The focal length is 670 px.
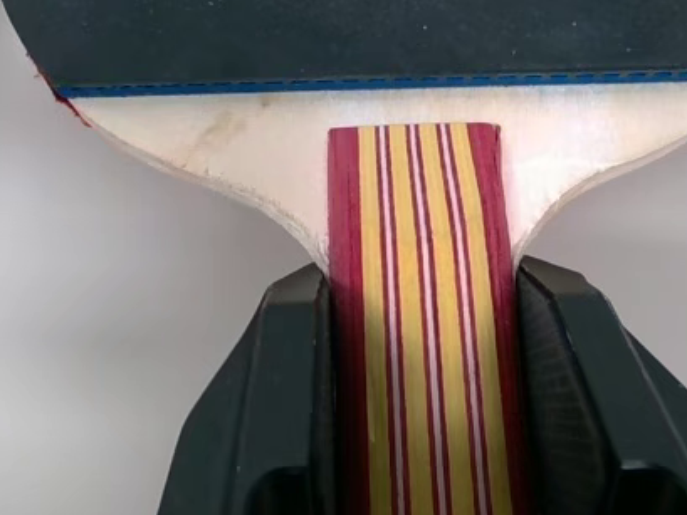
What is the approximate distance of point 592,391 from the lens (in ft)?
0.21

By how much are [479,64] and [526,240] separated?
28mm

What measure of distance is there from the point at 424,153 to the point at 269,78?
0.087ft

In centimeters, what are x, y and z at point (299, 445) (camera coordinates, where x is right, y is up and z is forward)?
(-0.4, -1.7, 6.3)

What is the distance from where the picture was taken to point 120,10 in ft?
0.33

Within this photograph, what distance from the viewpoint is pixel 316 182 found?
0.322 ft

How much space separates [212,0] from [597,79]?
0.06 metres

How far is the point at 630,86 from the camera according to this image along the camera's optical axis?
0.10 metres

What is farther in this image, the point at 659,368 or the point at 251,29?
the point at 251,29

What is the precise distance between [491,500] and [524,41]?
0.07m

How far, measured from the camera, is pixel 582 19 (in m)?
0.10

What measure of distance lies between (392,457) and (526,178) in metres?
0.05

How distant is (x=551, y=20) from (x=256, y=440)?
7.7 cm

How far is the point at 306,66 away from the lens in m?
0.10

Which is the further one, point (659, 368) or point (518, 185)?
point (518, 185)

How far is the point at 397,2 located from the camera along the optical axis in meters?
0.10

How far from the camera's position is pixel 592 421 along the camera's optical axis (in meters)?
0.06

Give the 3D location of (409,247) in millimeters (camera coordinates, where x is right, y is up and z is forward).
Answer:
(9, 1, 87)

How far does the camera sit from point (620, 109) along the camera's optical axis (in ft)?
0.34

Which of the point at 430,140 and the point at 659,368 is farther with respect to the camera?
the point at 430,140

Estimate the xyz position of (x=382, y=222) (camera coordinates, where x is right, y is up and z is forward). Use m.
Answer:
(0.005, 0.005, 0.090)
